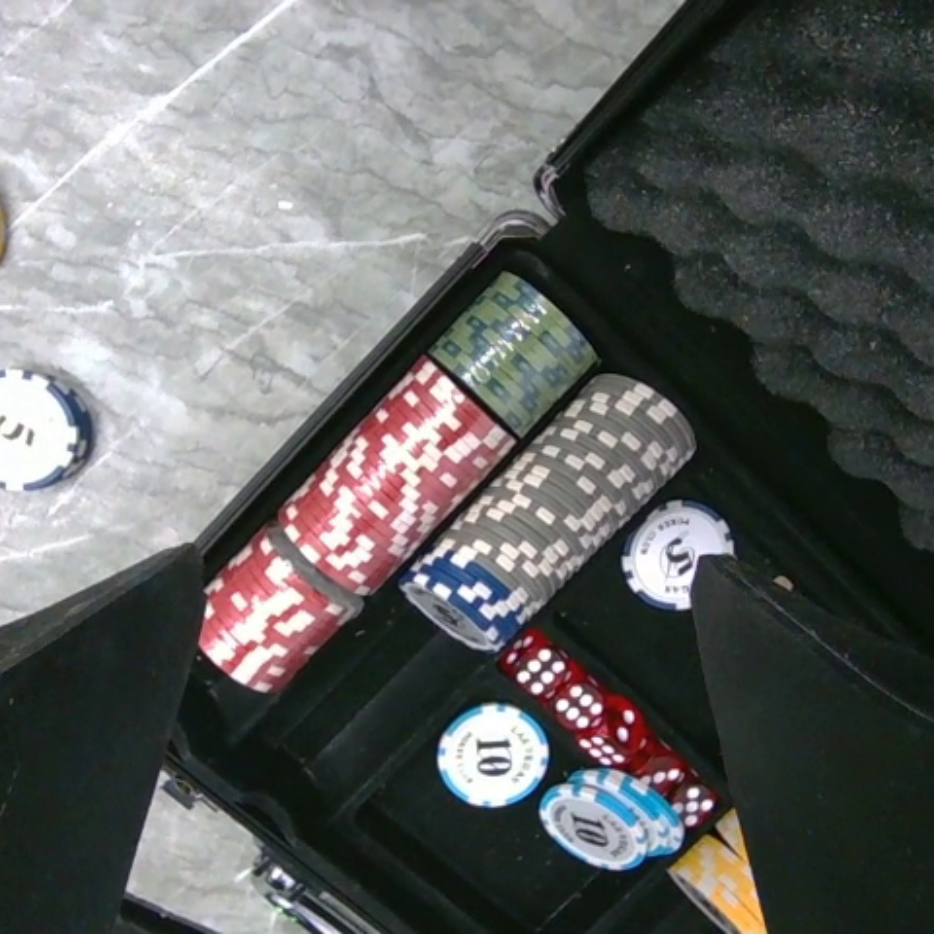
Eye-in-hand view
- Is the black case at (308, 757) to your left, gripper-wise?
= Yes.
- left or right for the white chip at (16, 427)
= left
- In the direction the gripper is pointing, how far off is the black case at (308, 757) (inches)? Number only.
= 1.2
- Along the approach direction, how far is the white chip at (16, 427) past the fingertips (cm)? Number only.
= 10.4
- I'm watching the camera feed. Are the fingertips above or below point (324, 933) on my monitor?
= Above.
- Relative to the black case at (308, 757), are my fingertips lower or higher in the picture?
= Higher.
